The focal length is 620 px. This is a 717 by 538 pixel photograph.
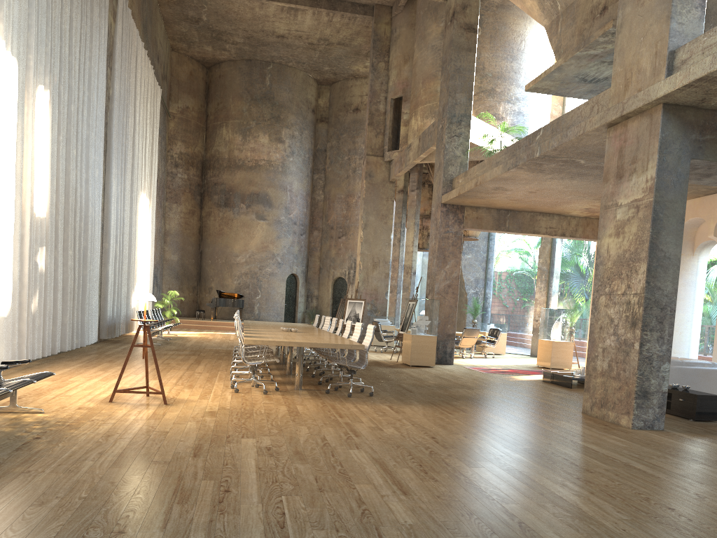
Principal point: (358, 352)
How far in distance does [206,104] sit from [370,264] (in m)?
12.7

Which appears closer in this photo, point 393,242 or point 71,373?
point 71,373

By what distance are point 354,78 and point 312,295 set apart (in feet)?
32.9

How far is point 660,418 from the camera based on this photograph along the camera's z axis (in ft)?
24.6

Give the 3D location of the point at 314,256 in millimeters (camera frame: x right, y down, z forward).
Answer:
(-2133, -4613, 29519)

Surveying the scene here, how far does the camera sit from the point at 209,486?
4.14 meters

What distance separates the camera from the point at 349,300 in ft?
65.9

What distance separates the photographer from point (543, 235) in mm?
15210

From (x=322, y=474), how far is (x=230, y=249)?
23752 millimetres

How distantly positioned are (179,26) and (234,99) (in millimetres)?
3761

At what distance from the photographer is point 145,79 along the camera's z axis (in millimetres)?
18998

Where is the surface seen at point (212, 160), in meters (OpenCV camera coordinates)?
(-6.51, -8.56, 27.42)

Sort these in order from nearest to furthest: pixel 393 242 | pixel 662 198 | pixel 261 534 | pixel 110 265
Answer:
pixel 261 534
pixel 662 198
pixel 110 265
pixel 393 242

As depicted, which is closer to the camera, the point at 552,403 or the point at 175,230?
the point at 552,403

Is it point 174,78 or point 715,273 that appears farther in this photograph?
point 715,273

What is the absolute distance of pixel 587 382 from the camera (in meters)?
8.44

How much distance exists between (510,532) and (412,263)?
58.2 ft

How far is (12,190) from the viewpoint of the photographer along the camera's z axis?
8.73 m

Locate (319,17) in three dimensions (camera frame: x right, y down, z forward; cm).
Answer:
(-140, -1205, 2218)

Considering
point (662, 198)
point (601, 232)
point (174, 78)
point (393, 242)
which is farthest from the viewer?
point (174, 78)

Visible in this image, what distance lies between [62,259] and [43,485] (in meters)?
8.47

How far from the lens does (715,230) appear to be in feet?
38.6

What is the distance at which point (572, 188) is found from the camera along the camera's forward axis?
12065 mm
